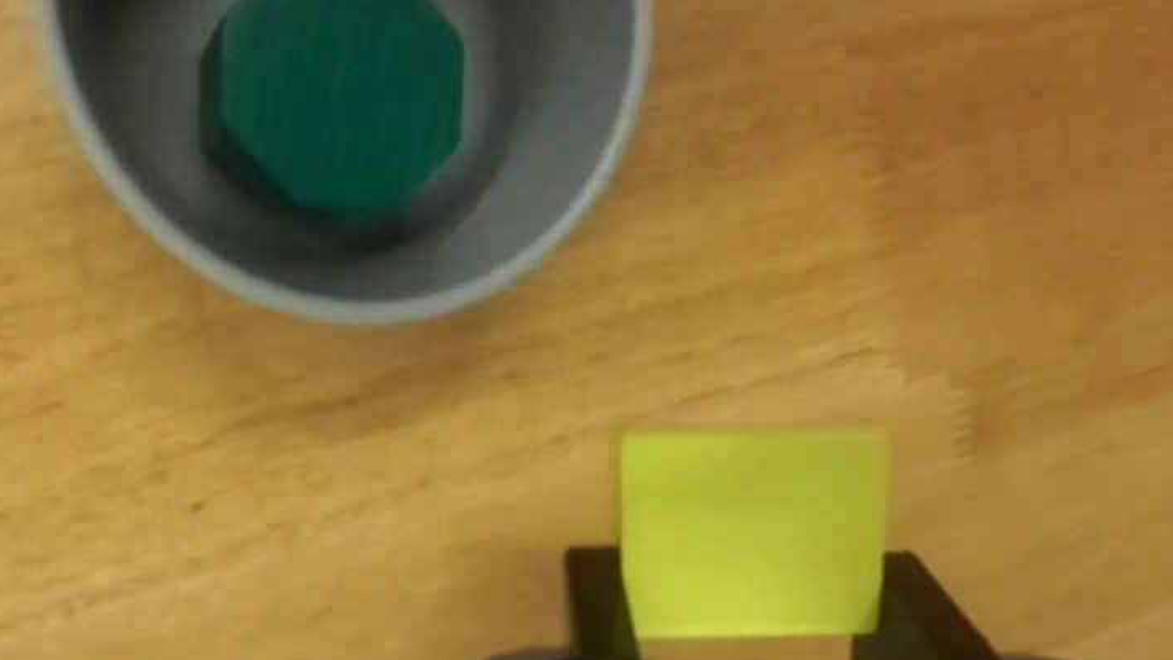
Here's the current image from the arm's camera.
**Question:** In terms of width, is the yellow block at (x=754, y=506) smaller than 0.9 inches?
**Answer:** no

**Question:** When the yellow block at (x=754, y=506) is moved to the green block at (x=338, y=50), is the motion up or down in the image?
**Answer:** up

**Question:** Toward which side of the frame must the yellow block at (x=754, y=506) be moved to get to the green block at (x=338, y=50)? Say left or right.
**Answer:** left

